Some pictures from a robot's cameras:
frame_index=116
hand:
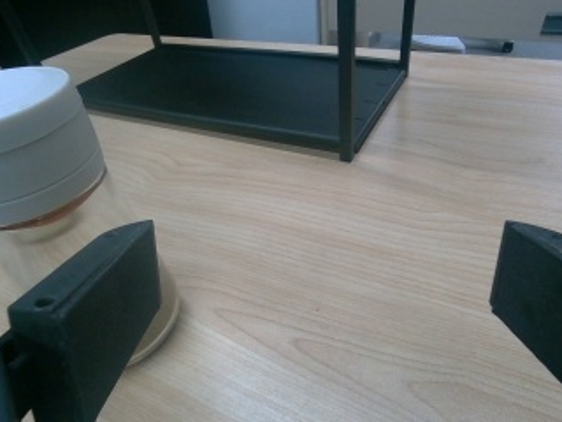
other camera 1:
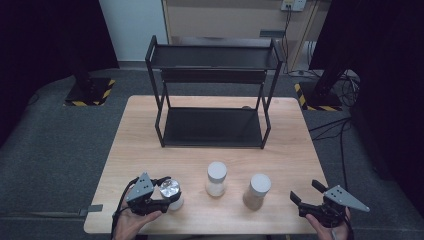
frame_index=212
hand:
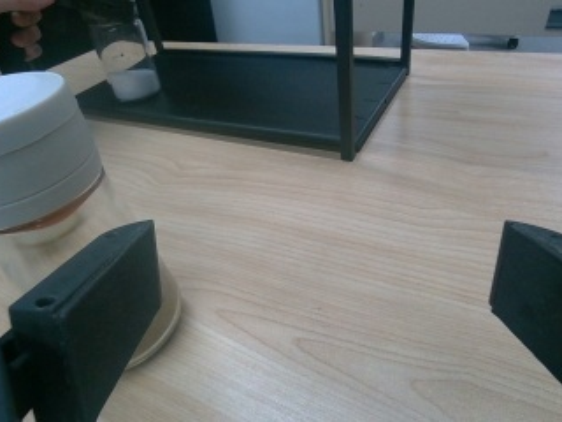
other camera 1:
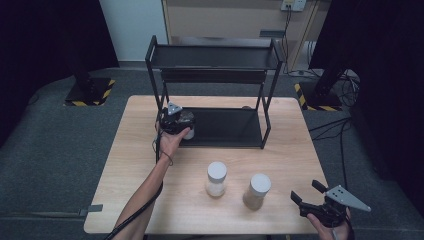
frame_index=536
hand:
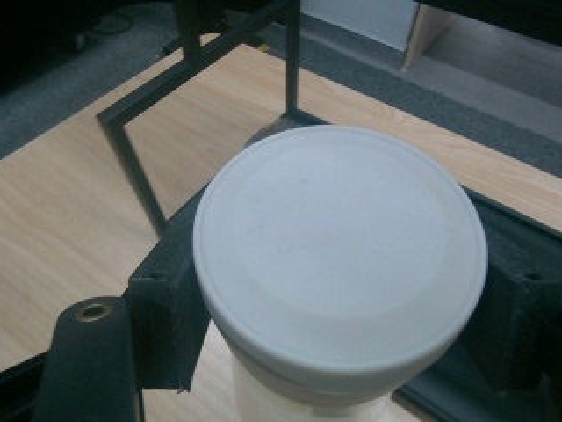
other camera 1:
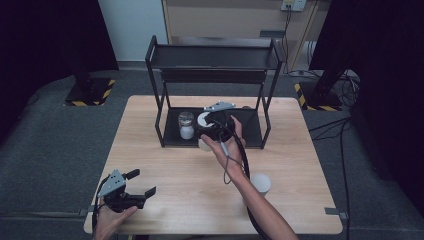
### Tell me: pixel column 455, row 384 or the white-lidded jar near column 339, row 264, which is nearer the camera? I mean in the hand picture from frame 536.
The white-lidded jar near column 339, row 264.

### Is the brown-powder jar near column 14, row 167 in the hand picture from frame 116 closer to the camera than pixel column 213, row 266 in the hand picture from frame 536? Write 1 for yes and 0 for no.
0

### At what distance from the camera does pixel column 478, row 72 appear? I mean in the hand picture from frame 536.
171.9 centimetres.

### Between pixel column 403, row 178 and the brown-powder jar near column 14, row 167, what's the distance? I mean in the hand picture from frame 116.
24.7 centimetres.

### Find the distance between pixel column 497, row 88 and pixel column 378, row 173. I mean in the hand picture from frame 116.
20.4 centimetres.

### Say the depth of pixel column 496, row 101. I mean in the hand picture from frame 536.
159.9 centimetres.

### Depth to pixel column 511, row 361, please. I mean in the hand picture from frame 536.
7.4 centimetres.

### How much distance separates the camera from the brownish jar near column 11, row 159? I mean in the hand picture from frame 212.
11.6 centimetres.

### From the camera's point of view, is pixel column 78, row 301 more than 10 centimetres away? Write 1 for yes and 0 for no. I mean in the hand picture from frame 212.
0

